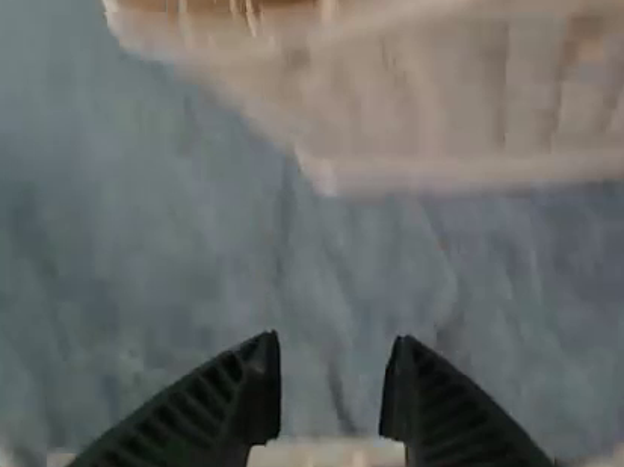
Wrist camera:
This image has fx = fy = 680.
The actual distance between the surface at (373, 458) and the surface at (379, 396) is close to 2.5 centimetres.
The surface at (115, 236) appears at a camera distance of 34.1 centimetres.
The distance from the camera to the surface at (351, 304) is 29.9 centimetres.
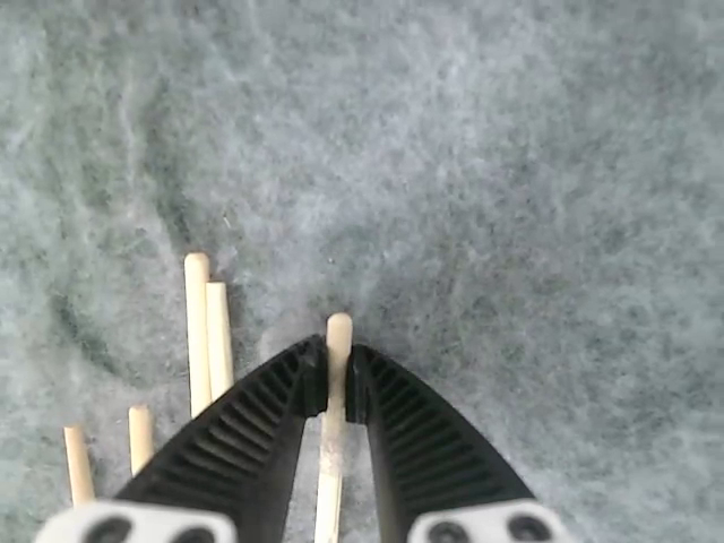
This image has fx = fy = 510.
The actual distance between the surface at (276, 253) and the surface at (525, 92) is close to 7.0 centimetres.
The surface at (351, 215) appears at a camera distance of 12.4 centimetres.
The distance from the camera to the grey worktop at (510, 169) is 11.5 centimetres.
